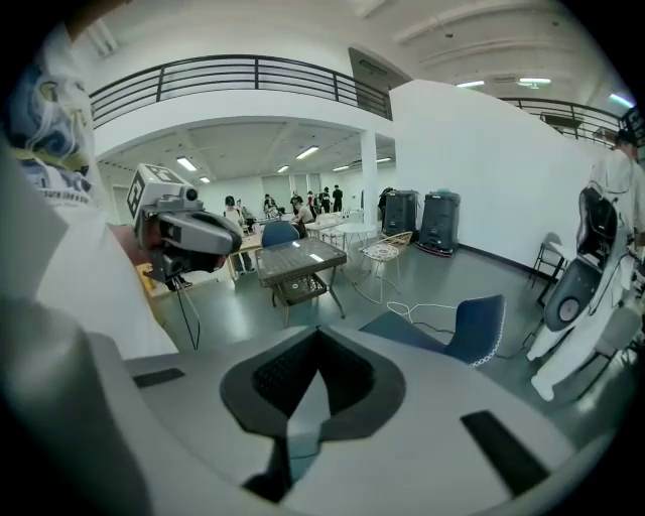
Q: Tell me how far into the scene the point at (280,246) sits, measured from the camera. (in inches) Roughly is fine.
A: 57
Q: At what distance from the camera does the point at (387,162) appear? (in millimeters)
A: 5803
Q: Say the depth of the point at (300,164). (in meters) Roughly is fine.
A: 5.60
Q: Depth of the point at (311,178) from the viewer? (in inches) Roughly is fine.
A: 236
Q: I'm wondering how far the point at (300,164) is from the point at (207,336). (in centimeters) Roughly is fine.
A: 626
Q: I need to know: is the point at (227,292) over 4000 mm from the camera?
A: no
